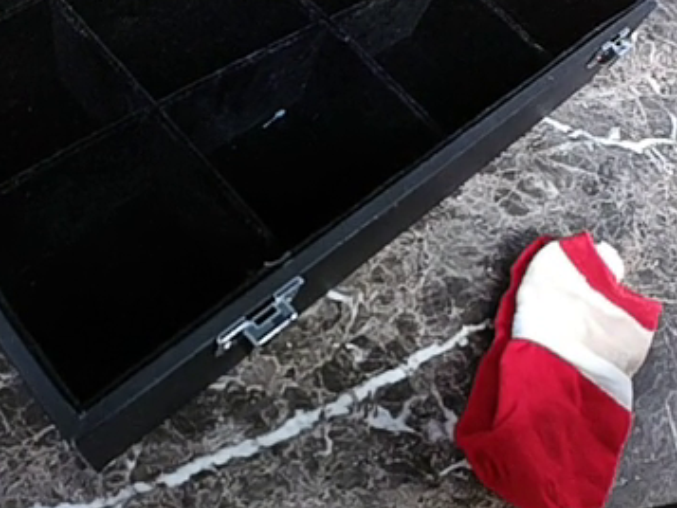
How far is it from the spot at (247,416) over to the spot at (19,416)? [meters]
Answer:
0.087m.
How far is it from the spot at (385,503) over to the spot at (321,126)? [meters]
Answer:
0.165m.
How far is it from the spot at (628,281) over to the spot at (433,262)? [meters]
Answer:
0.115m.
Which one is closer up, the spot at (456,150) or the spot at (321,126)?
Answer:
The spot at (456,150).
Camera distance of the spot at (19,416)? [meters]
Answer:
0.216m.
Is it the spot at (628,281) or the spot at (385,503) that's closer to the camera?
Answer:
The spot at (385,503).
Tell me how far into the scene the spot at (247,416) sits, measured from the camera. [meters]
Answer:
0.241m.
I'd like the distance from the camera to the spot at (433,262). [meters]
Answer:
0.292m.
